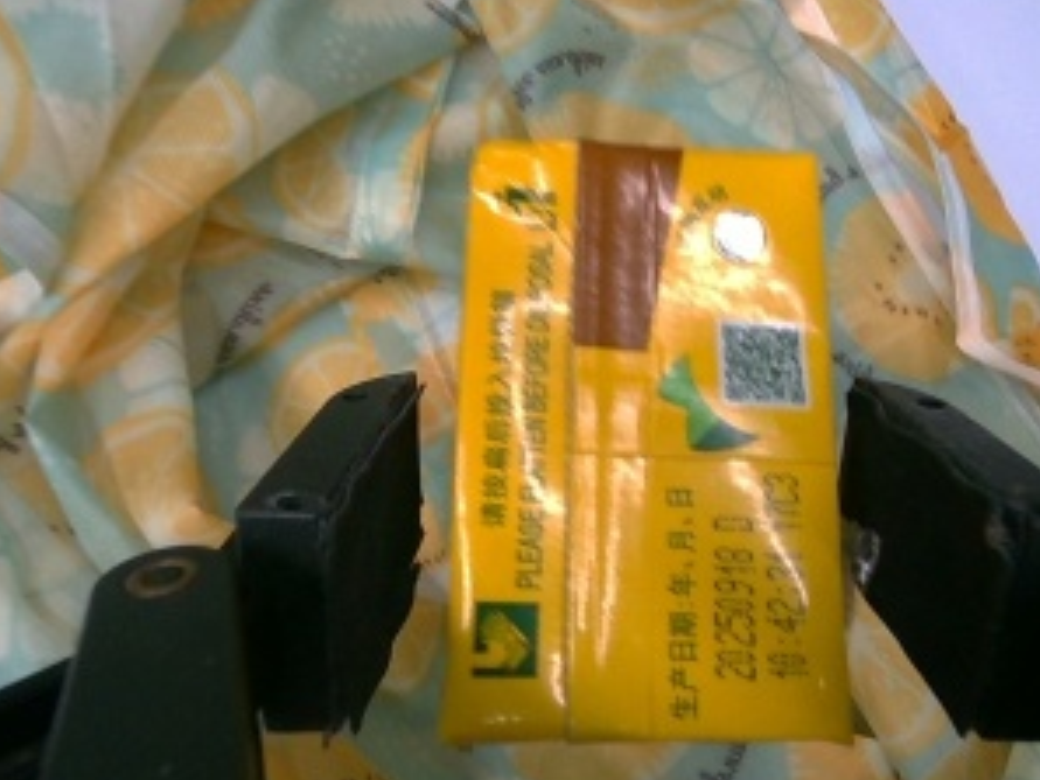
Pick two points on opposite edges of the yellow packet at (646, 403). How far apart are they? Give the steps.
Physical size ~ 7.4 cm
Edges: (646, 152), (646, 736)
Size in the image = 736 - 152 = 584 px
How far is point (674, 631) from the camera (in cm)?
10.2
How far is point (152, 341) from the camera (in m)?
0.145
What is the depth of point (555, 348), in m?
0.108
